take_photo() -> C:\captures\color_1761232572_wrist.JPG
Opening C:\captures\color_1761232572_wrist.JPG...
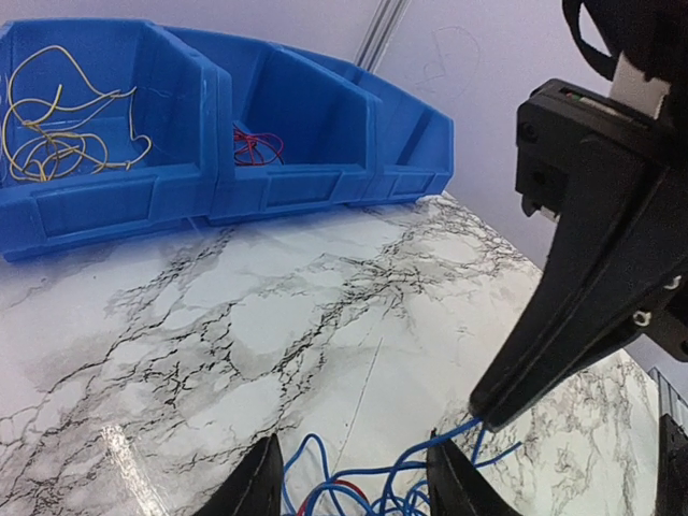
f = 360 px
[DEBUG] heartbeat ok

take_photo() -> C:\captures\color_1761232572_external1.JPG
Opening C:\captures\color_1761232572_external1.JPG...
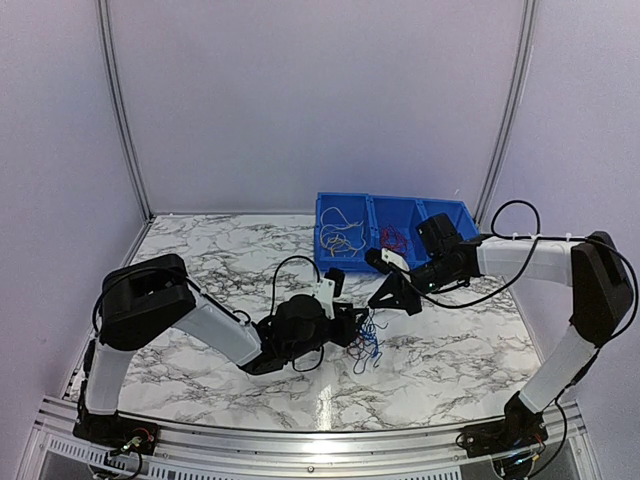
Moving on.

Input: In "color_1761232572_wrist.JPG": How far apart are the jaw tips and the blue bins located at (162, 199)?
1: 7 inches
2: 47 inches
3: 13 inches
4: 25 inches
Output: 1: 7 inches
